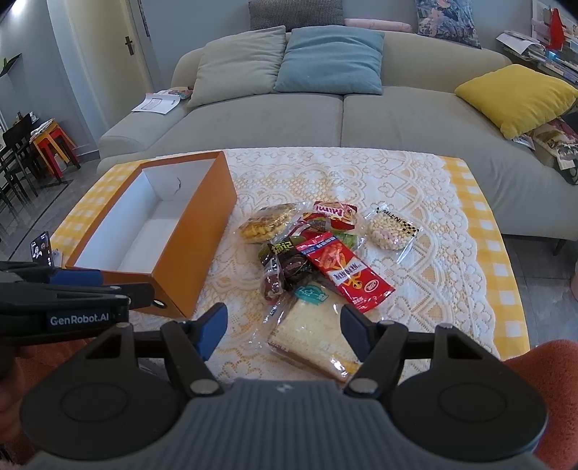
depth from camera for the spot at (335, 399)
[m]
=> 0.051 meters.
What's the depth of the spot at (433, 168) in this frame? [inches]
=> 21.8 inches.
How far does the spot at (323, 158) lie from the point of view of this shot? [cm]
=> 62.7 centimeters.
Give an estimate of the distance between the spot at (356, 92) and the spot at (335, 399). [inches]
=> 42.8 inches.
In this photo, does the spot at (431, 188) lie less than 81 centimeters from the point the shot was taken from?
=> Yep.
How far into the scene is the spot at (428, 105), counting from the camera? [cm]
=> 79.7 centimeters.
